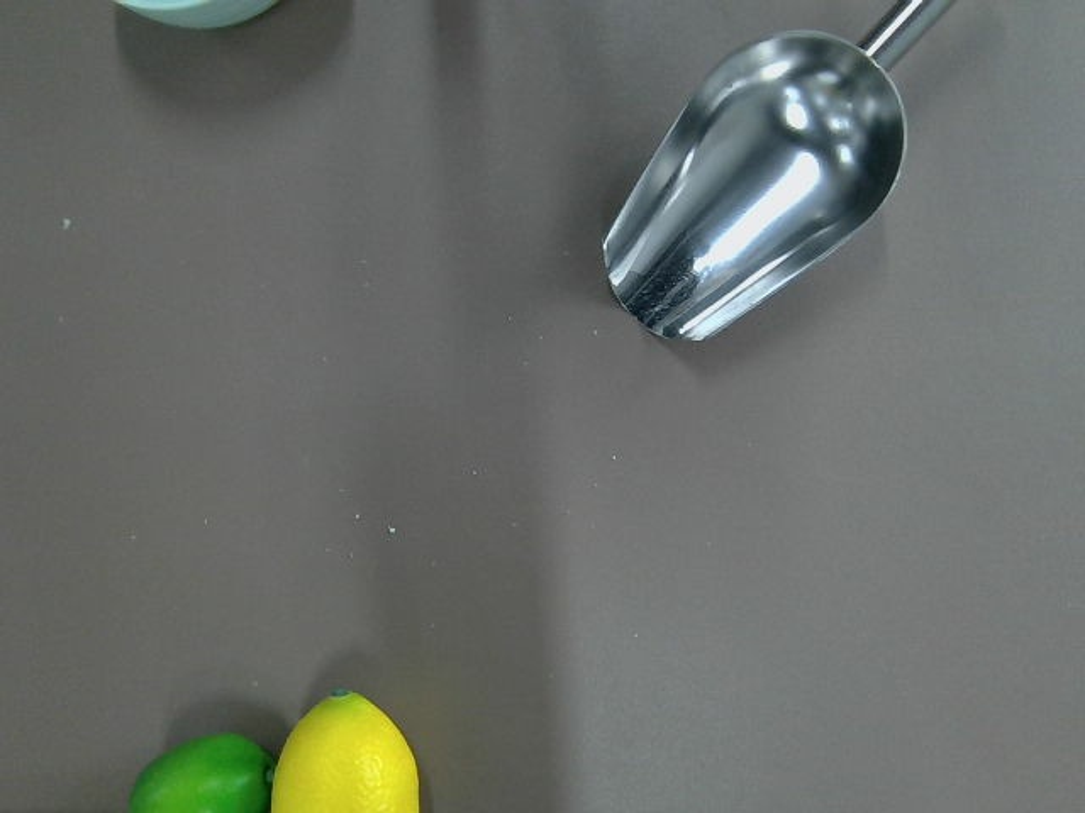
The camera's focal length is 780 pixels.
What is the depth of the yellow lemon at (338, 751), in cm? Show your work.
Real span: about 5.7 cm
Edges: (283, 751), (411, 751)
Span in the image = 411 - 283 = 128 px
Depth = focal length * real span / span in the image = 780 * 5.7 / 128 = 34.7 cm
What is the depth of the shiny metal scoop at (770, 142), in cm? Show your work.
Real span: about 9.5 cm
Edges: (699, 91), (871, 216)
Span in the image = sqrt((871 - 699)^2 + (216 - 91)^2) = 213 px
Depth = focal length * real span / span in the image = 780 * 9.5 / 213 = 34.8 cm
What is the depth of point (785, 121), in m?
0.36
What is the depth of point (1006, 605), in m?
0.36
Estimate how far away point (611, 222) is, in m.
0.39
